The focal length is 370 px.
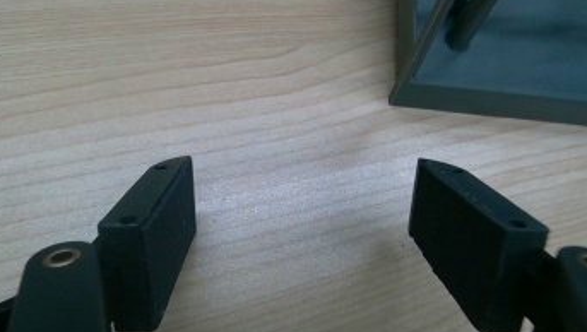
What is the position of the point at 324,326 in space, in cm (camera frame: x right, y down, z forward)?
(0.8, 4.4, 10.4)

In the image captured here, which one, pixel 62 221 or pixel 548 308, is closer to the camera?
pixel 548 308

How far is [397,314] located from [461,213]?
4.4 cm

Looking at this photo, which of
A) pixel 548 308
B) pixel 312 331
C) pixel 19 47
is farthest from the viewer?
pixel 19 47

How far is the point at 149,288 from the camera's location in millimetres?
65

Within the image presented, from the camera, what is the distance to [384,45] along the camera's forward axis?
0.16 m

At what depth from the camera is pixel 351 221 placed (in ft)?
0.39

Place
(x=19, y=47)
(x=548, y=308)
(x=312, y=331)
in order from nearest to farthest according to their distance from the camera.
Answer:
1. (x=548, y=308)
2. (x=312, y=331)
3. (x=19, y=47)

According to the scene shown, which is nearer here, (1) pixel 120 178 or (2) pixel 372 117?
(1) pixel 120 178

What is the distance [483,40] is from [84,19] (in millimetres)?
155

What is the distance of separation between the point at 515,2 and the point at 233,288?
0.501 ft

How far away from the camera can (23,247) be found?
99 mm

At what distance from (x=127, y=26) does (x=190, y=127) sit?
0.180ft

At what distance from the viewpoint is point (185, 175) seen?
8.6 centimetres

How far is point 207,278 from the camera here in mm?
104

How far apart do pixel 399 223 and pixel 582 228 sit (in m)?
0.07

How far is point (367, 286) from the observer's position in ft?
0.36

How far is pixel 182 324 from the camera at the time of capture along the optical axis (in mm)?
97

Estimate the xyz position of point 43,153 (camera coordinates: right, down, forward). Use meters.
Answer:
(-0.079, -0.004, 0.112)

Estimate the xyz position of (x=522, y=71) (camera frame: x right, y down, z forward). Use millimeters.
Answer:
(86, -36, 145)

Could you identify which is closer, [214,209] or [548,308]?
[548,308]

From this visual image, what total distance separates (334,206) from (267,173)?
0.94 inches

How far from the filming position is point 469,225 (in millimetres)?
77
